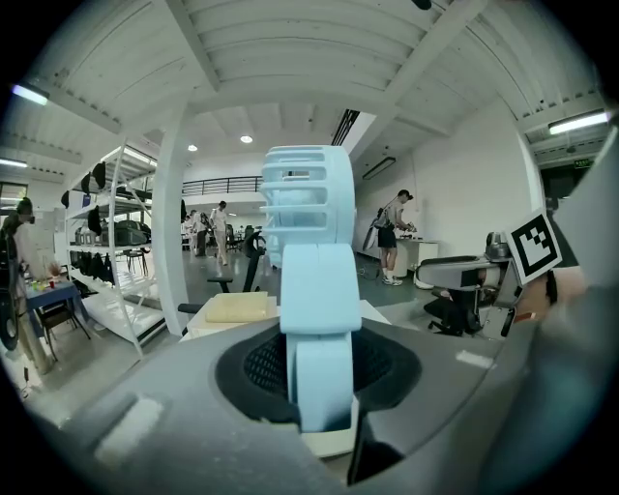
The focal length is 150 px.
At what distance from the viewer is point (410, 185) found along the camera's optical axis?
2.491m

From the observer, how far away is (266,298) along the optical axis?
1.742 ft

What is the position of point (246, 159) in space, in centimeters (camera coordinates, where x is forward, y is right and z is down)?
(544.6, -281.6, -360.9)

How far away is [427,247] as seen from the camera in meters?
1.802

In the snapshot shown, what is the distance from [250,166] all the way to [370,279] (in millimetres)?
6155

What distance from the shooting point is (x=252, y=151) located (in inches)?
212.96

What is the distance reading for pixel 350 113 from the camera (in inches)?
95.14

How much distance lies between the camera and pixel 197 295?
68.54 inches

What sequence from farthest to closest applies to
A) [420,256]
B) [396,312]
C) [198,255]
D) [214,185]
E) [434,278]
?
[214,185] → [198,255] → [420,256] → [396,312] → [434,278]

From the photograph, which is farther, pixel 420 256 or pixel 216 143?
pixel 216 143

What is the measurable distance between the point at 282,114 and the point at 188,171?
15.592 ft

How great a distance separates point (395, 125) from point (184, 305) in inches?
127.28

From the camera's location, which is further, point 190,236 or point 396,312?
point 190,236

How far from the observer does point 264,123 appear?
4477mm

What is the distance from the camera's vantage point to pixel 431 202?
6.672 feet

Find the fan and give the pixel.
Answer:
(311, 291)

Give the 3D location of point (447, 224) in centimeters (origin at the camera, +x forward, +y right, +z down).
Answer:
(177.2, 211.1, -28.1)

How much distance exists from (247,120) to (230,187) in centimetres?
266.7
